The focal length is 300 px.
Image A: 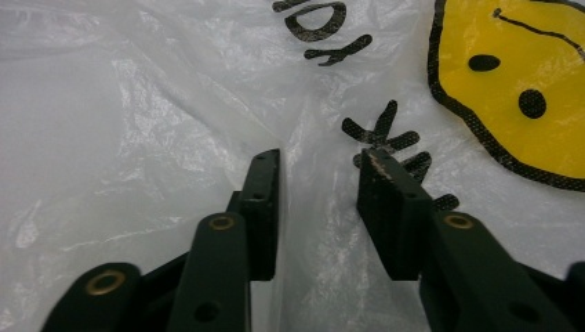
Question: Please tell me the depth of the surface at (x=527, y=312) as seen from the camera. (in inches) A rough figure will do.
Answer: The depth of the surface at (x=527, y=312) is 2 in.

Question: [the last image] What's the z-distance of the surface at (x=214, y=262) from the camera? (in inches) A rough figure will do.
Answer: The distance from the camera to the surface at (x=214, y=262) is 2 in.

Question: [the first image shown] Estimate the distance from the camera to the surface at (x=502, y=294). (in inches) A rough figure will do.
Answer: The depth of the surface at (x=502, y=294) is 2 in.

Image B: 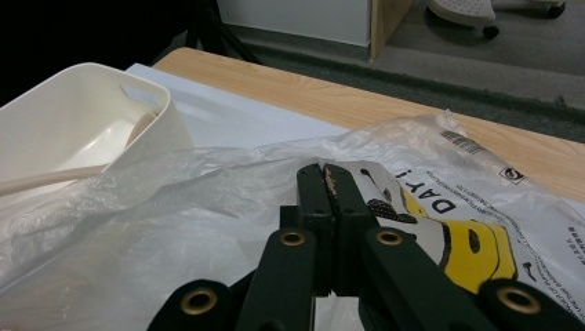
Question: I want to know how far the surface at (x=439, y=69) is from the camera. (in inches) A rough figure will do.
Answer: The camera sees the surface at (x=439, y=69) at a depth of 53 in.

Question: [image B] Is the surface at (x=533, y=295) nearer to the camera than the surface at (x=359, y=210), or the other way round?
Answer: Measured from the camera, the closer of the surface at (x=359, y=210) and the surface at (x=533, y=295) is the surface at (x=533, y=295).

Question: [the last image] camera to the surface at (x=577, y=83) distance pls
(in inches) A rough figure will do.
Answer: The camera sees the surface at (x=577, y=83) at a depth of 46 in.

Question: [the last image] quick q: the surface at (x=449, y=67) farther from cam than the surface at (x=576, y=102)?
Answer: yes

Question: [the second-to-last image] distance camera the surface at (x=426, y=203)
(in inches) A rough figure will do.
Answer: The distance from the camera to the surface at (x=426, y=203) is 3 in.

